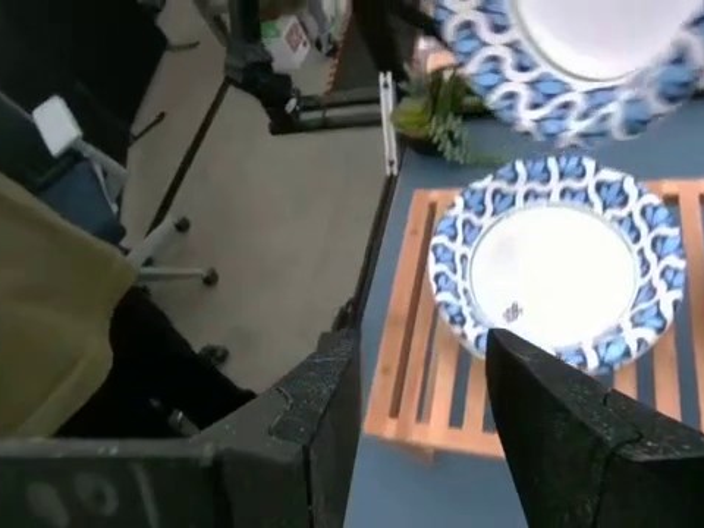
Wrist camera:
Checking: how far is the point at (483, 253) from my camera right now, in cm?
40.3 centimeters

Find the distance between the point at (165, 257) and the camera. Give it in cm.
229.1 centimeters

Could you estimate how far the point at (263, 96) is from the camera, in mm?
838 millimeters

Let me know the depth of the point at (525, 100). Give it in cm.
27.4 centimeters

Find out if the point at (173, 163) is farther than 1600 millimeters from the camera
Yes

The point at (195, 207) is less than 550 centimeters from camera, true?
Yes

